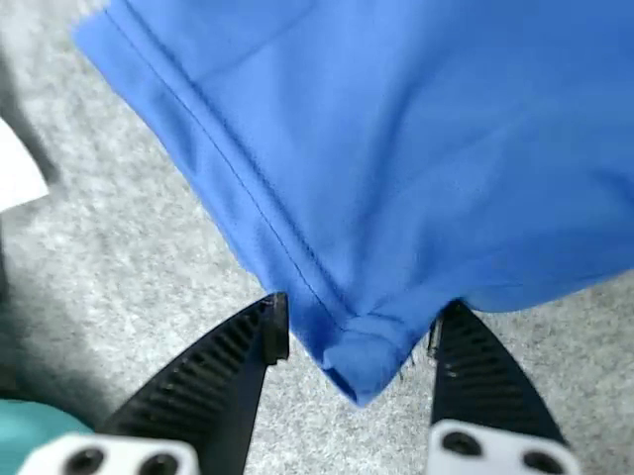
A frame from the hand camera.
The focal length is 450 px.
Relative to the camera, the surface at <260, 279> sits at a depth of 151 mm.
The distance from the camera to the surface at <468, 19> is 130 mm.
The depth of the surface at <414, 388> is 169 mm.
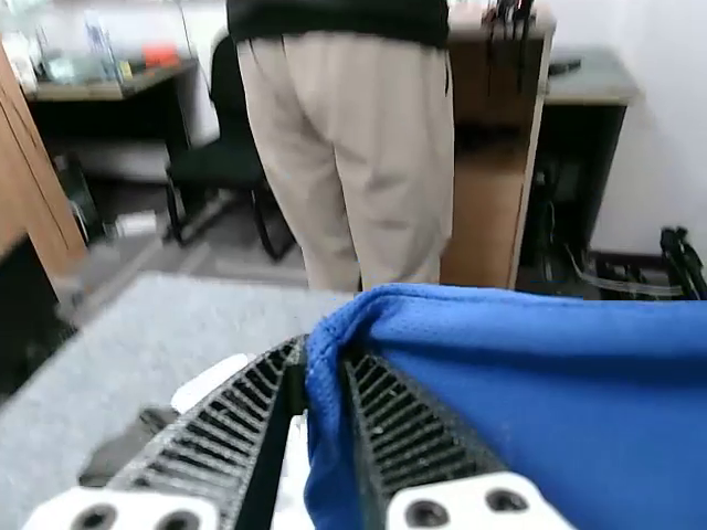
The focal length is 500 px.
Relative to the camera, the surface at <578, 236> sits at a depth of 1681 mm.
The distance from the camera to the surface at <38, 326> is 1506 mm.
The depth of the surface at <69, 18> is 1958 mm.
